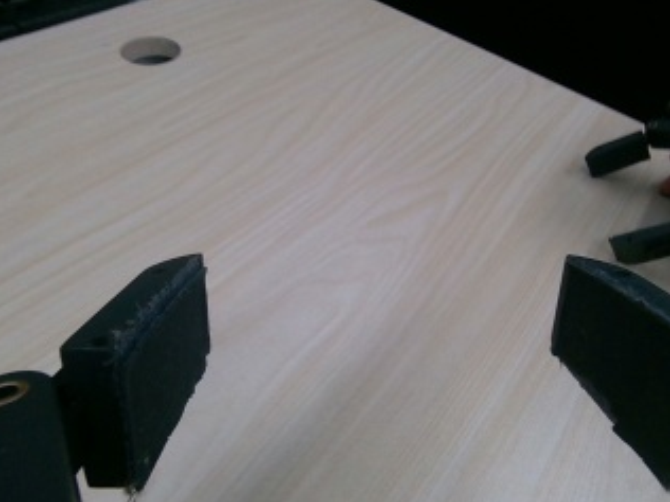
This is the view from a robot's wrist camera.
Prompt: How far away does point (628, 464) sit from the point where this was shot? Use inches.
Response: about 8.6 in

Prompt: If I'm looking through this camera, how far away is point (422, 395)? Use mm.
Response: about 229 mm

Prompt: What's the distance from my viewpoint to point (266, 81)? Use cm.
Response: about 38.7 cm

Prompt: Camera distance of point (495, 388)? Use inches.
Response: about 9.3 in

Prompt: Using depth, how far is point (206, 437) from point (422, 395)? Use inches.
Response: about 4.1 in

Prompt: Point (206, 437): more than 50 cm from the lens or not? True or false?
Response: false

